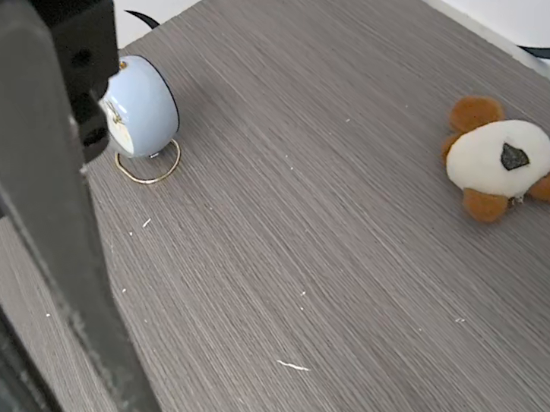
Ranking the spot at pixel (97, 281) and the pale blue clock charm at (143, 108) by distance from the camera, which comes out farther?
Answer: the pale blue clock charm at (143, 108)
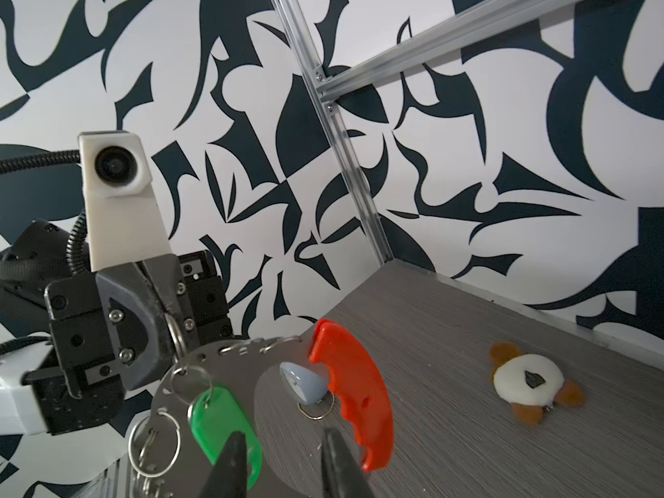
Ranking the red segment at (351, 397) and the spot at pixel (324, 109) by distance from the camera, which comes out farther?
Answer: the spot at pixel (324, 109)
